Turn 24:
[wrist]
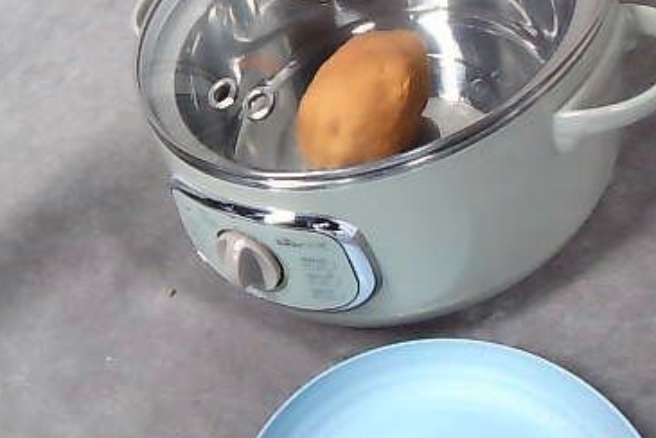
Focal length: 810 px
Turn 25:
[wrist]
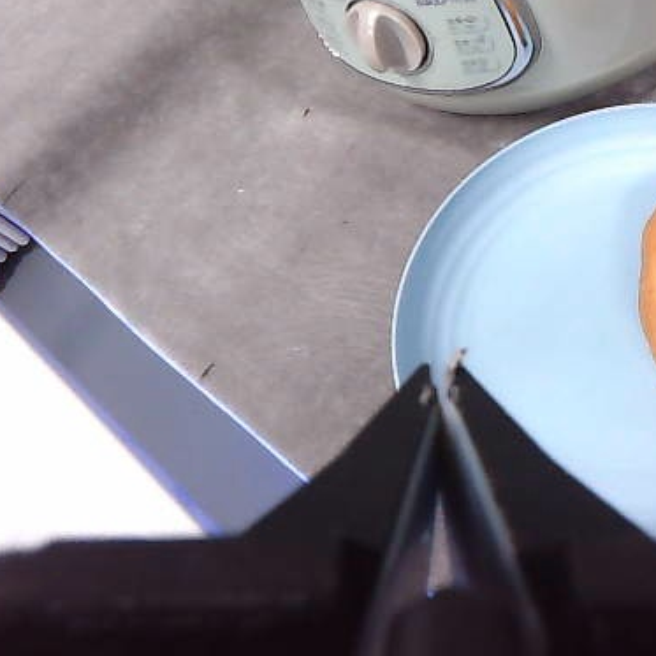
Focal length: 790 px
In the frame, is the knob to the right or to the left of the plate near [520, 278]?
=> left
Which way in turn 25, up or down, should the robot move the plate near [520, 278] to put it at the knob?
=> up
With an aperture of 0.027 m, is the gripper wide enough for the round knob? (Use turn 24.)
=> no
